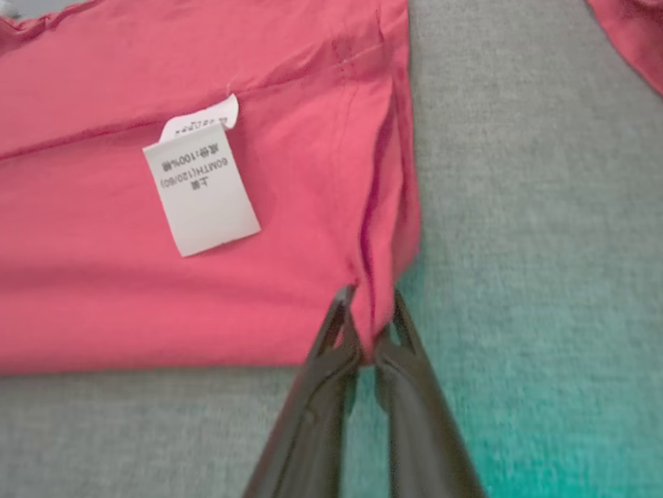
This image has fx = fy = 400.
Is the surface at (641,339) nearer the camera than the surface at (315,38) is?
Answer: Yes
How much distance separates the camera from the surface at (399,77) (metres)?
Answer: Roughly 0.142 m
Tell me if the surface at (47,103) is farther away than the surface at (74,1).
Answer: No
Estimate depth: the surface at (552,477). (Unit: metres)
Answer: Roughly 0.080 m
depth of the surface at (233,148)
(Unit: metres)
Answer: Roughly 0.138 m
